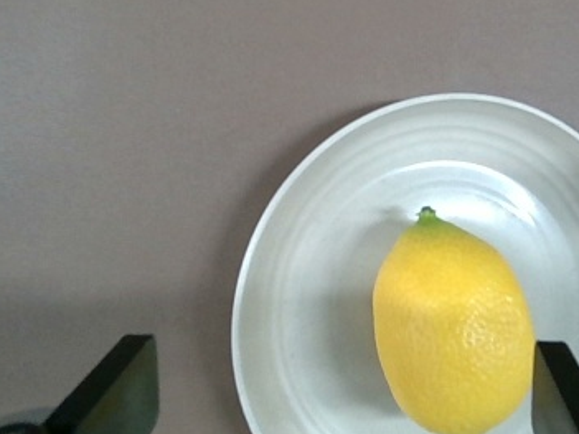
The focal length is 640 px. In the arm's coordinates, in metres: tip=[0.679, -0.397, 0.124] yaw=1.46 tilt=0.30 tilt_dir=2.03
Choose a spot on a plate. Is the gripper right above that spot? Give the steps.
Plate: pixel (297, 304)
Going straight down, the gripper lands at: (296, 294)
Error right in the picture ≈ 0.001 m
Error up in the picture ≈ -0.004 m
Picture right, in the arm's axes = (cos(yaw), sin(yaw)) = (cos(1.46), sin(1.46)) = (0.111, 0.994)
Picture up, in the arm's axes = (-sin(yaw), cos(yaw)) = (-0.994, 0.111)
Move = error right × picture right + error up × picture up = 0.001 × (0.111, 0.994) + (-0.004) × (-0.994, 0.111) = (0.004, 0.001) m
Target = tip + move = (0.679, -0.397) + (0.004, 0.001) = (0.683, -0.396) m
Distance to move = √(0.004² + 0.001²) = 0.004 m
Lined up (within 0.02 m)? 0.004 < 0.02, so yes
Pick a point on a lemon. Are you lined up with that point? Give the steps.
Lemon: pixel (454, 330)
Going straight down, the gripper lands at: (296, 294)
Error right in the picture ≈ 0.054 m
Error up in the picture ≈ -0.008 m
Picture right, in the arm's axes = (cos(yaw), sin(yaw)) = (cos(1.46), sin(1.46)) = (0.111, 0.994)
Picture up, in the arm's axes = (-sin(yaw), cos(yaw)) = (-0.994, 0.111)
Move = error right × picture right + error up × picture up = 0.054 × (0.111, 0.994) + (-0.008) × (-0.994, 0.111) = (0.014, 0.053) m
Target = tip + move = (0.679, -0.397) + (0.014, 0.053) = (0.693, -0.344) m
Distance to move = √(0.014² + 0.053²) = 0.055 m
Lined up (within 0.02 m)? 0.055 ≥ 0.02, so no
